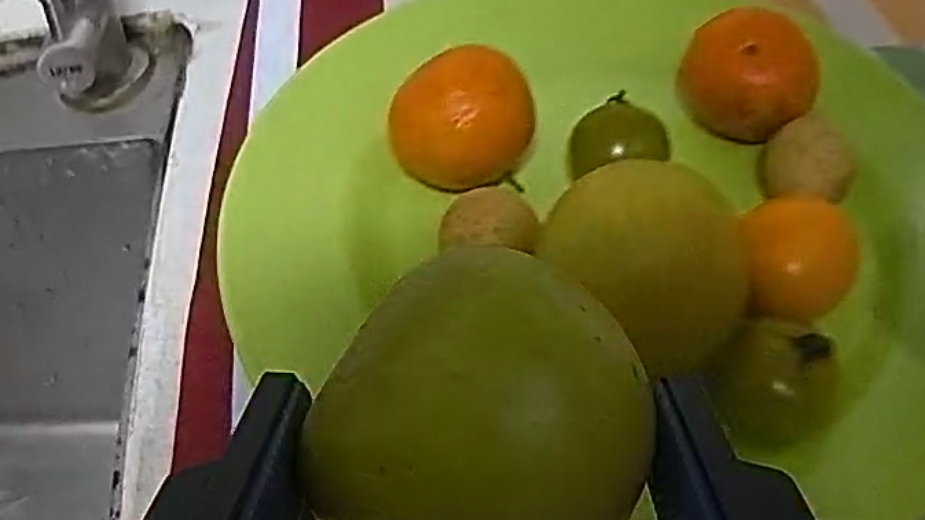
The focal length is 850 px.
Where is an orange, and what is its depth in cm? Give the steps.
Pixel: (459, 120)
Endpoints: (389, 140), (531, 97)
Size in the image = √((531 − 389)² + (140 − 97)²) = 148 px
Physical size ≈ 4.0 cm
Depth = focal length × physical size / size in the image = 850 × 4.0 / 148 = 23.0 cm
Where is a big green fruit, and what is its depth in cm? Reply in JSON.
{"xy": [483, 431], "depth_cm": 9.5}
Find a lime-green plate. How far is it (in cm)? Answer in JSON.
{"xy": [322, 219], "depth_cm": 22.0}
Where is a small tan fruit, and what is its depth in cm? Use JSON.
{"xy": [803, 164], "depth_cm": 22.0}
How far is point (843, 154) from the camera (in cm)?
22.0
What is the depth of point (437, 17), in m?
0.281
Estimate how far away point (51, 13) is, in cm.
25.5
